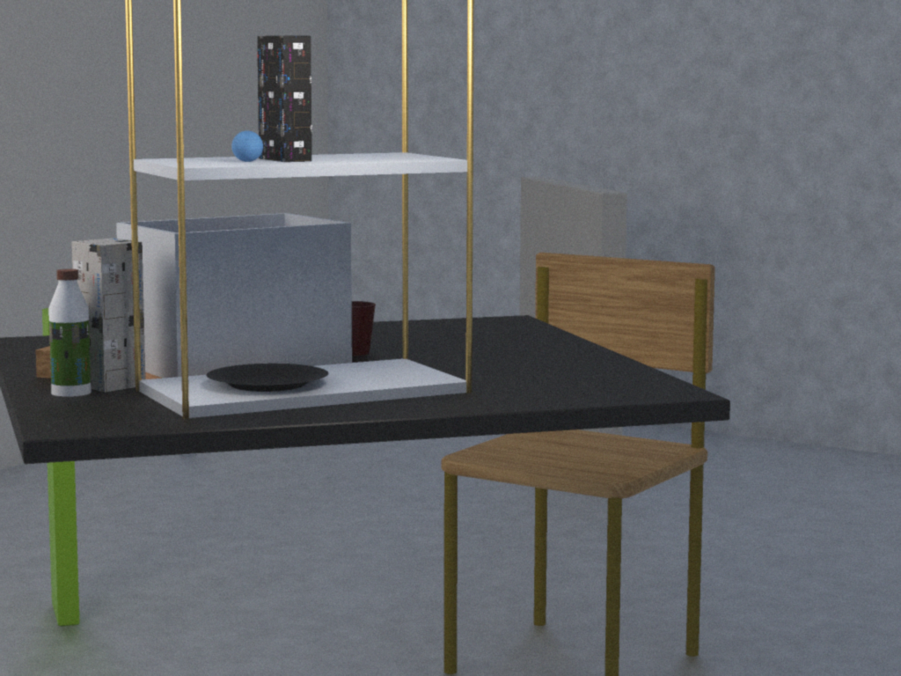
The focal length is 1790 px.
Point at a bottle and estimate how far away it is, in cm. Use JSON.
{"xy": [69, 337], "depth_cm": 251.4}
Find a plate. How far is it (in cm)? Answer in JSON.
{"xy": [267, 376], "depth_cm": 257.9}
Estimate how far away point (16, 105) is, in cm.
549.0
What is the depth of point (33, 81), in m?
5.54
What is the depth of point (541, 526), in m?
4.04
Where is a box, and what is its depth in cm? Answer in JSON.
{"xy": [284, 98], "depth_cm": 244.5}
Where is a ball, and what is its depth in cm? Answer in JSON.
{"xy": [247, 146], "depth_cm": 243.8}
